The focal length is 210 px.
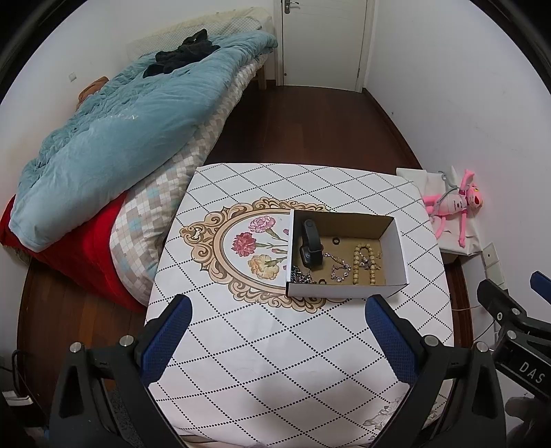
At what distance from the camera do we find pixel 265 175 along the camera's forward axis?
465 mm

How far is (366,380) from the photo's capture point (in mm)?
246

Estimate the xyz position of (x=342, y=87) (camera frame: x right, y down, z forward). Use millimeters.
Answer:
(706, -1577, 1801)

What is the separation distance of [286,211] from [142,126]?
0.396m

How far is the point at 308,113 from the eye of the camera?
1.485m

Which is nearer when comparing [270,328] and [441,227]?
[270,328]

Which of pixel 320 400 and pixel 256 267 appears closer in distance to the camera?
pixel 320 400

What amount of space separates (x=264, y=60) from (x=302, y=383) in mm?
1913

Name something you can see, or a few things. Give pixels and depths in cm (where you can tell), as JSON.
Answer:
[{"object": "black wristband watch", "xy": [312, 246], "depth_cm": 31.6}, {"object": "beaded bracelet", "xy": [363, 264]}, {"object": "pink plush toy", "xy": [455, 203], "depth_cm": 63.8}, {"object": "open white cardboard box", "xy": [396, 252], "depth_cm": 30.1}, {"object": "door", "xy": [324, 41]}, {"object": "small table", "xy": [276, 362], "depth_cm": 27.1}]

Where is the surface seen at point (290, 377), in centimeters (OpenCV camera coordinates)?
(2.0, 21.0, 25.8)

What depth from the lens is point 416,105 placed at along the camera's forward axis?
95.5 centimetres

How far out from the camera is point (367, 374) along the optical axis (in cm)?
25.1

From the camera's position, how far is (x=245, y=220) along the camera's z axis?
40.2 centimetres

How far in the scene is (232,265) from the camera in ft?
1.163

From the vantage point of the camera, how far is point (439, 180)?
773 mm

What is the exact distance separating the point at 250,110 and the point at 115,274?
1616mm

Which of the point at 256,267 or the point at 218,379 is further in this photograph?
the point at 256,267

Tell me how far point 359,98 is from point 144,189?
2.195 meters
